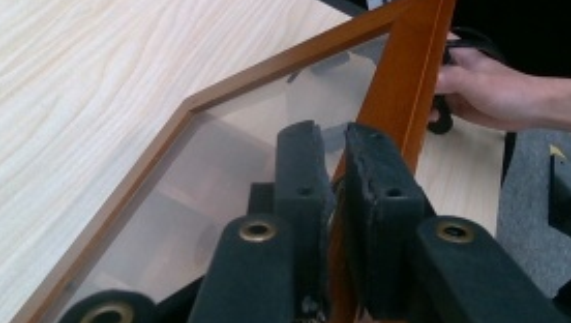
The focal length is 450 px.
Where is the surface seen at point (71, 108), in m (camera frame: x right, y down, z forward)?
(-0.168, -0.042, 0.350)

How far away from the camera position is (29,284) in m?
0.279

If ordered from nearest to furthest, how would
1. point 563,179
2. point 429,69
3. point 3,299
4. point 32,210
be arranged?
1. point 429,69
2. point 3,299
3. point 32,210
4. point 563,179

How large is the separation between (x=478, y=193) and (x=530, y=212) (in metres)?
1.178

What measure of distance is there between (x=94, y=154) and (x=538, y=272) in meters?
1.358

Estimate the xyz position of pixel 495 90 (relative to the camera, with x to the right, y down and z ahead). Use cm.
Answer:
(17.1, -5.8, 36.0)

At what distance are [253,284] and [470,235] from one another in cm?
3.6

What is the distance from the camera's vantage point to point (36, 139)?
12.89 inches

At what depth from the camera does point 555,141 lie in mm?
1662

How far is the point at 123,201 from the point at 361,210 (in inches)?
9.54

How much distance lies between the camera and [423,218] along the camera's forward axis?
78 mm

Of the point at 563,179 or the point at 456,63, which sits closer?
the point at 456,63

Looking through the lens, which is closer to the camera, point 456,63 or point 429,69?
point 429,69

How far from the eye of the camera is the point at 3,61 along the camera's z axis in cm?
35.3

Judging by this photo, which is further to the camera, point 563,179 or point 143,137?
point 563,179

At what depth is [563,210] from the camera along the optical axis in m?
1.455

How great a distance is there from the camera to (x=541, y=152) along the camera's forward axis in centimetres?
160.8

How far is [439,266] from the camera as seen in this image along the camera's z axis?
0.066 metres

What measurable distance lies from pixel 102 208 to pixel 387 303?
263mm

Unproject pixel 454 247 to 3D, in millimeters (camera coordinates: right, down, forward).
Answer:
(26, 13, 70)

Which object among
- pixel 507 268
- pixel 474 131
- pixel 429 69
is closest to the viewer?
pixel 507 268

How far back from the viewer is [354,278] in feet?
0.301

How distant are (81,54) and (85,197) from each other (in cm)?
13.7
